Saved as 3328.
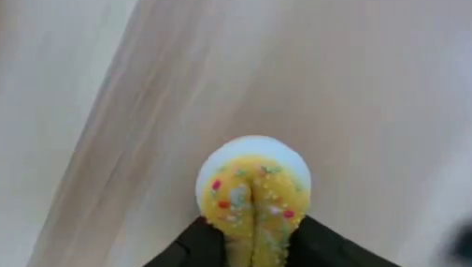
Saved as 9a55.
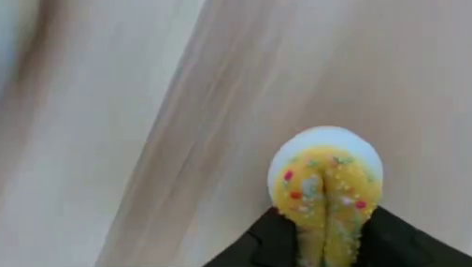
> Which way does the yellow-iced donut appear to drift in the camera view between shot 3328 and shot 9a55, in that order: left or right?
right
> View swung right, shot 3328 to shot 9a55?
no
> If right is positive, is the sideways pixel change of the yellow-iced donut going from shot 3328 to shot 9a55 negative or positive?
positive
